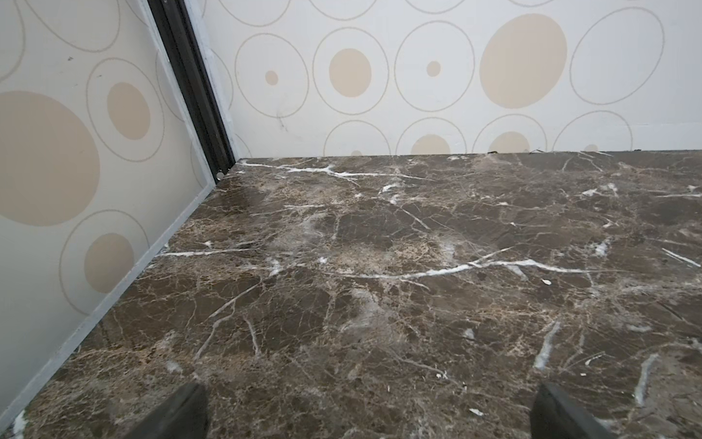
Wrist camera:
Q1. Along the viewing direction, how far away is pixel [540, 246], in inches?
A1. Approximately 11.3in.

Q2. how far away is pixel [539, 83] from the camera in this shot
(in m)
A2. Approximately 0.416m.

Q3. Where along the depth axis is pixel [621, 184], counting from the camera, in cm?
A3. Approximately 34.6cm.

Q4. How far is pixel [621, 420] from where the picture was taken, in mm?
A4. Approximately 175mm.

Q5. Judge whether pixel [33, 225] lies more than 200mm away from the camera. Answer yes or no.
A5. Yes.

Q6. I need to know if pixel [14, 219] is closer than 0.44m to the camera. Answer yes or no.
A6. Yes.

